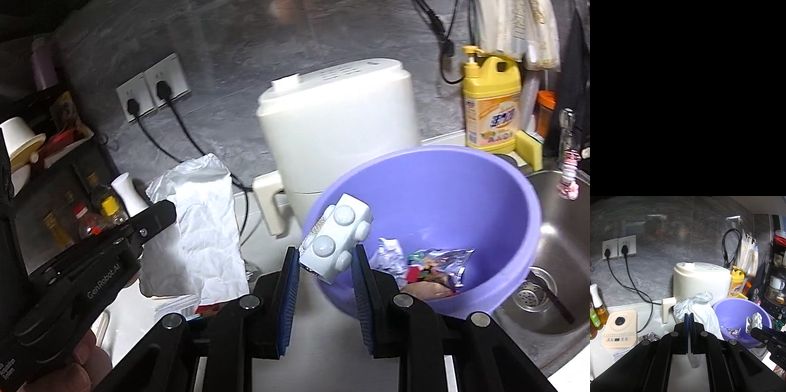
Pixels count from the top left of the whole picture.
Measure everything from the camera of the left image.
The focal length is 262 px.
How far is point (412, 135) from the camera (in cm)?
30.0
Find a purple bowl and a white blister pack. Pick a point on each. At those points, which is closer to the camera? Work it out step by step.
Purple bowl: pixel (472, 191), depth ≈ 24.2 cm
White blister pack: pixel (341, 234), depth ≈ 12.6 cm
Compare the depths: 12.6 < 24.2
Answer: white blister pack
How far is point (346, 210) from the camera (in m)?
0.13
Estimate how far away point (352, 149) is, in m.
0.28
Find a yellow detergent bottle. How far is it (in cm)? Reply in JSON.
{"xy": [491, 103], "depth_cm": 42.1}
